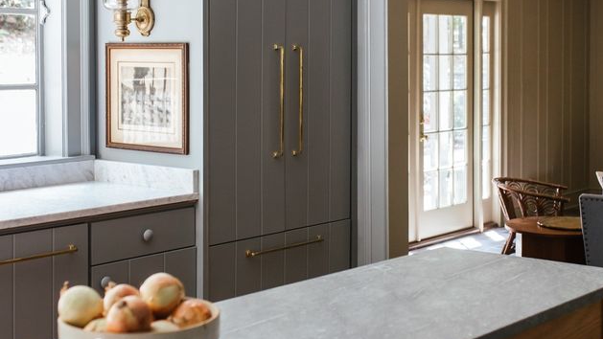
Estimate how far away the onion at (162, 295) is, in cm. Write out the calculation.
Edge pixels: (150, 275), (175, 310)
True size ≈ 6.9 cm
Apparent size = sqrt((175 - 150)^2 + (310 - 275)^2) = 43 px
Focal length ≈ 1000 px
Depth = focal length * true size / apparent size = 1000 * 6.9 / 43 = 160.5 cm
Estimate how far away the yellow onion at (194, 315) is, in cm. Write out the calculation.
Edge pixels: (168, 320), (213, 310)
True size ≈ 7.4 cm
Apparent size = sqrt((213 - 168)^2 + (320 - 310)^2) = 46 px
Depth = focal length * true size / apparent size = 1000 * 7.4 / 46 = 160.9 cm
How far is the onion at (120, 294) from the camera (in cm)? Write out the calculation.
Edge pixels: (103, 309), (137, 288)
True size ≈ 6.6 cm
Apparent size = sqrt((137 - 103)^2 + (309 - 288)^2) = 40 px
Depth = focal length * true size / apparent size = 1000 * 6.6 / 40 = 165.0 cm
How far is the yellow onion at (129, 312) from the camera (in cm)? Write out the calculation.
Edge pixels: (105, 316), (152, 316)
True size ≈ 7.1 cm
Apparent size = 152 - 105 = 47 px
Depth = focal length * true size / apparent size = 1000 * 7.1 / 47 = 151.1 cm
